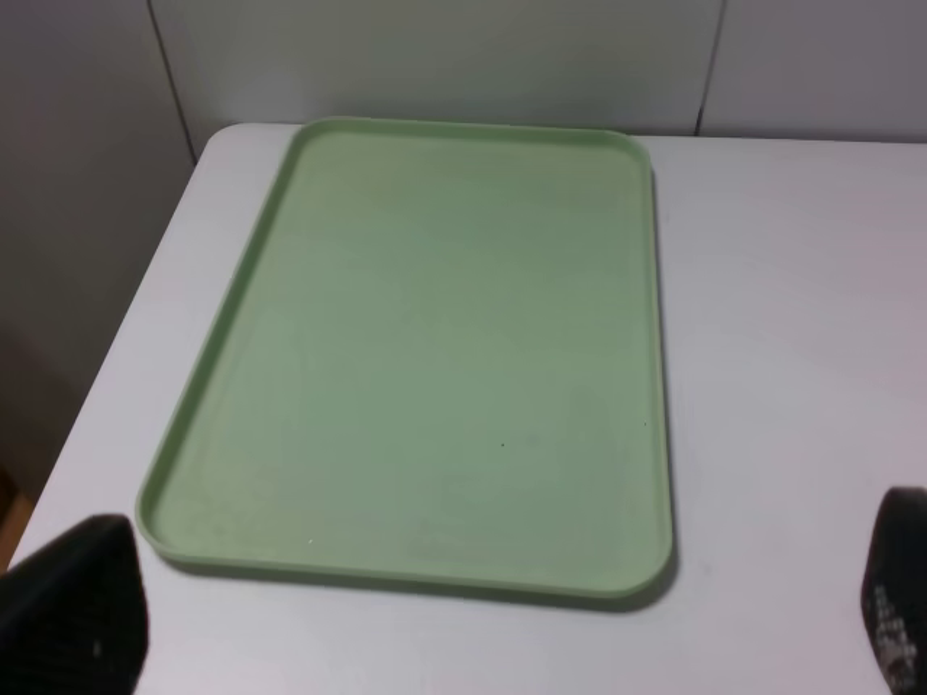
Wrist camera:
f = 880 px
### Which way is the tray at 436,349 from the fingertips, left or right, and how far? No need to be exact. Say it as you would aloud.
Two centimetres to the left

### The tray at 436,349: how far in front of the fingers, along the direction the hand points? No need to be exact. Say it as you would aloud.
Thirty-eight centimetres

